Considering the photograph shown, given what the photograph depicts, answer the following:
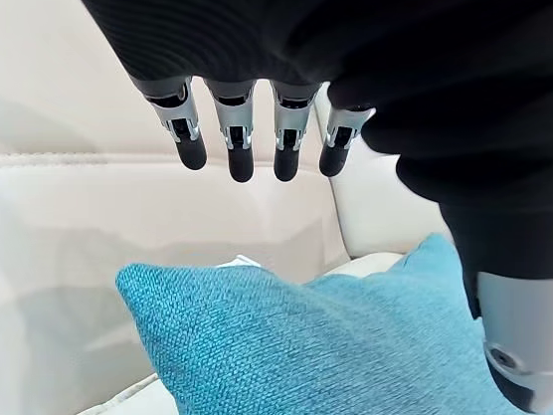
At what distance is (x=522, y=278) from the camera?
5.3cm

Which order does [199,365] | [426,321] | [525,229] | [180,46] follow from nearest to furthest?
[525,229] < [180,46] < [199,365] < [426,321]

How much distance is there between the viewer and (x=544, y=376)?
0.058 metres

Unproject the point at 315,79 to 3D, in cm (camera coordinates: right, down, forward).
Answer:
(0.9, -2.8, 6.6)

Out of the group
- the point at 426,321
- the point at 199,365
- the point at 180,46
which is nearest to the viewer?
the point at 180,46

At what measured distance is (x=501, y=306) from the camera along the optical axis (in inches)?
2.31

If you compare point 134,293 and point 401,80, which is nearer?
point 401,80

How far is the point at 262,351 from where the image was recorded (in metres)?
0.124

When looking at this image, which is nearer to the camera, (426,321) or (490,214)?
(490,214)

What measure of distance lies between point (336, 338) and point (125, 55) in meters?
0.135

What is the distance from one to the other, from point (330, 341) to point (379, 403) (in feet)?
0.108

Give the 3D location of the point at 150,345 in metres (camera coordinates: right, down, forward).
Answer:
(-0.055, 0.061, 0.134)

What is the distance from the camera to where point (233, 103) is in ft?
0.445

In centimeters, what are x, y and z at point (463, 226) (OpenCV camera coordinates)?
(3.8, 0.4, 5.9)

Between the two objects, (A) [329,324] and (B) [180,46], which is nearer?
(B) [180,46]

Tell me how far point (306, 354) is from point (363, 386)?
0.099 feet

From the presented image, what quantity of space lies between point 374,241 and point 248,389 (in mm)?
415

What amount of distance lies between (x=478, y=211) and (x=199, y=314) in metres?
0.114

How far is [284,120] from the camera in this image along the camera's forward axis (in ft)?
0.486

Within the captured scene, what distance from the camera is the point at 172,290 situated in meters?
0.138

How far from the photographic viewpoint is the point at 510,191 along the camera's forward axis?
0.048 metres

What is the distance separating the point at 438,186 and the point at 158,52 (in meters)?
0.071

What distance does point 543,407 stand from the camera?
0.065m
